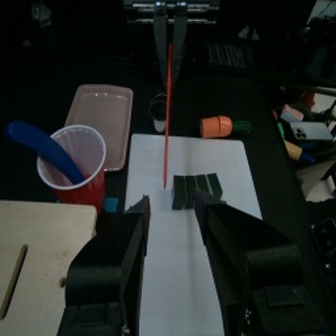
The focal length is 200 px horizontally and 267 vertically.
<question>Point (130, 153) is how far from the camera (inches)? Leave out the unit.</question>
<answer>18.8</answer>
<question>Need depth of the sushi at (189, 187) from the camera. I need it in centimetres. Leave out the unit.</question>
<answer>39.7</answer>
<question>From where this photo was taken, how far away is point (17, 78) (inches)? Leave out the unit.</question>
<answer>23.8</answer>
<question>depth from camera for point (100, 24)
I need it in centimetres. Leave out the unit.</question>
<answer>76.9</answer>
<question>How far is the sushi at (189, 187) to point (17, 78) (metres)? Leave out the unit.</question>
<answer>0.586</answer>
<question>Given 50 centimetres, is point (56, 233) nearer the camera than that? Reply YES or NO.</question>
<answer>YES.</answer>
